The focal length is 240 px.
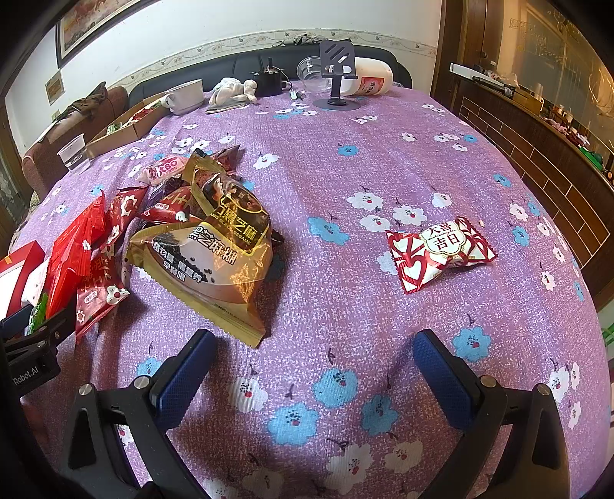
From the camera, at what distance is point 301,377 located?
0.100 m

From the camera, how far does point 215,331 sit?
0.376 feet

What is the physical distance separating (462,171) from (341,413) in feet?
0.802

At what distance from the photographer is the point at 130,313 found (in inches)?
4.64

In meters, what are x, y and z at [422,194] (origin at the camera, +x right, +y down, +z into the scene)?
(0.093, -0.060, 0.180)

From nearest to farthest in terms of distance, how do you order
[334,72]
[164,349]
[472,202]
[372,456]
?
[372,456]
[164,349]
[472,202]
[334,72]

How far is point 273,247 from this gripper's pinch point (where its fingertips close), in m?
0.056

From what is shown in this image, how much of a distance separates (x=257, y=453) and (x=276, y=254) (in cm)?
11.1

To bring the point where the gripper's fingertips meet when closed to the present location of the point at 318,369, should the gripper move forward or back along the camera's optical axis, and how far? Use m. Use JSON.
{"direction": "back", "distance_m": 0.026}

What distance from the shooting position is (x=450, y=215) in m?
0.161

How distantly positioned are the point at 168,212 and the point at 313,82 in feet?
1.476

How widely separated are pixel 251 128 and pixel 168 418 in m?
0.314

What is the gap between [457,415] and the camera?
0.191 feet

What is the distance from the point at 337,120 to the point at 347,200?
0.599ft

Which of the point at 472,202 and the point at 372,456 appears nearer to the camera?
the point at 372,456

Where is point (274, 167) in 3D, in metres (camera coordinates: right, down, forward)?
(-0.036, -0.088, 0.201)

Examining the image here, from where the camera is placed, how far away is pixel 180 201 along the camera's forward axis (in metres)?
0.140

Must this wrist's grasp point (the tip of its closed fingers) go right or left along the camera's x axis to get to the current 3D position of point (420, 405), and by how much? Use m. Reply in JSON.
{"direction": "right", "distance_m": 0.049}

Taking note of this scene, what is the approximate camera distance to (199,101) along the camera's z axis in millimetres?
374

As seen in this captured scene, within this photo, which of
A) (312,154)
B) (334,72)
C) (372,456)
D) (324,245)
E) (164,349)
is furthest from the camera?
(334,72)

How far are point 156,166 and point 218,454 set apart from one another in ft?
0.786

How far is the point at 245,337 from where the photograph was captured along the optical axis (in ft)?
0.357

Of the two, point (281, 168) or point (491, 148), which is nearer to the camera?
point (281, 168)

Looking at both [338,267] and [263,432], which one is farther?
[338,267]

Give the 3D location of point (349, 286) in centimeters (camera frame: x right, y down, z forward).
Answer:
(2.0, 1.3, 13.0)

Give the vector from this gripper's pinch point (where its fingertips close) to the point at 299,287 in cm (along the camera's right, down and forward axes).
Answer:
(-0.9, -2.3, 0.1)

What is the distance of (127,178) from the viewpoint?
0.701ft
